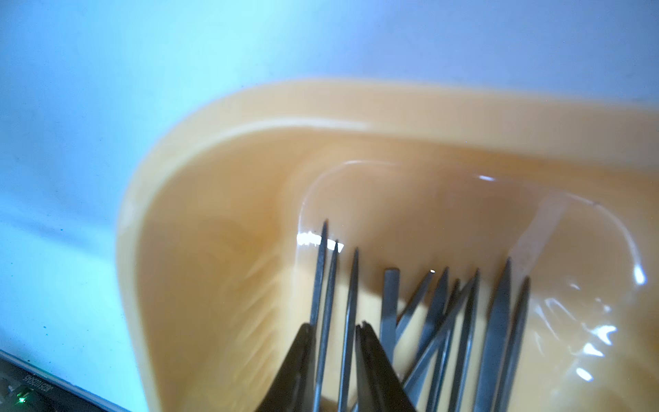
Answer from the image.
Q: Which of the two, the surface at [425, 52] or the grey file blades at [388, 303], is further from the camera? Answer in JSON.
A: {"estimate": "grey file blades at [388, 303]"}
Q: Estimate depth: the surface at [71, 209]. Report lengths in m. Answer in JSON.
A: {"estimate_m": 0.155}
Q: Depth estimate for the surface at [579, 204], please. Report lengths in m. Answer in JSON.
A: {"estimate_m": 0.079}
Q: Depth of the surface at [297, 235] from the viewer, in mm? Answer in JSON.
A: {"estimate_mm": 109}
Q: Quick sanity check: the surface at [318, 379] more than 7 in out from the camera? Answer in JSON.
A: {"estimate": false}
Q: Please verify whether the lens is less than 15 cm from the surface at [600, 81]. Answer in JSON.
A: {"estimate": true}
